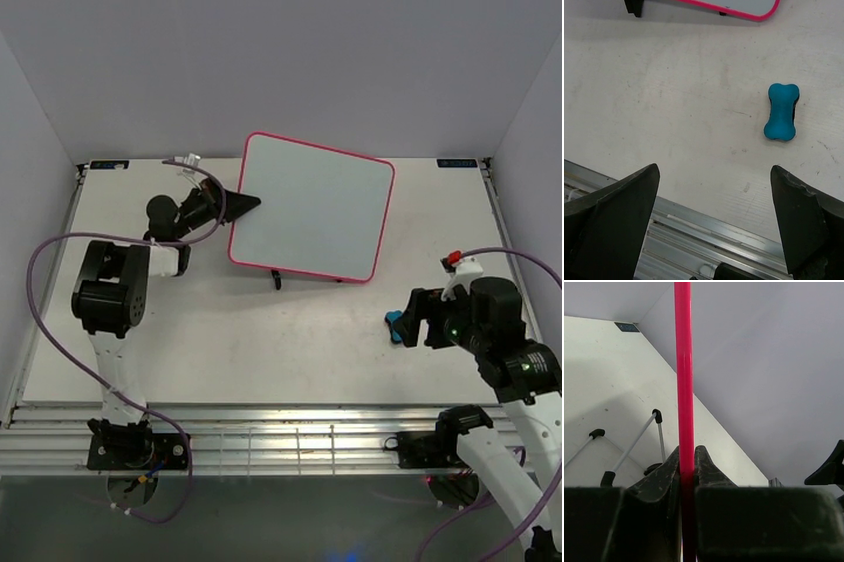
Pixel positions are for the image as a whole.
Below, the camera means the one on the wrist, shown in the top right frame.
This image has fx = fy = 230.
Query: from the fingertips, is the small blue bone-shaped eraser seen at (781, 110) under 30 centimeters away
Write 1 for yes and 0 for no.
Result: 1
